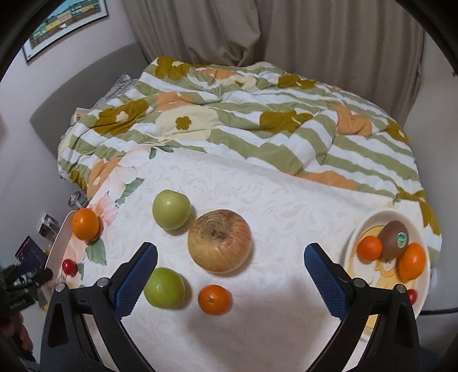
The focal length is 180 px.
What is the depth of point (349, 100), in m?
0.715
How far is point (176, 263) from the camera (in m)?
0.218
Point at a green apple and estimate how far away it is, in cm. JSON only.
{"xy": [164, 288], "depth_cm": 16.0}
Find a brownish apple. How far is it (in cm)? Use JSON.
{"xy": [219, 240], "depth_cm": 16.8}
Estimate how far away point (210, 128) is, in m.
0.645
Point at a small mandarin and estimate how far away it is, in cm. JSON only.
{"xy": [215, 299], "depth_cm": 16.5}
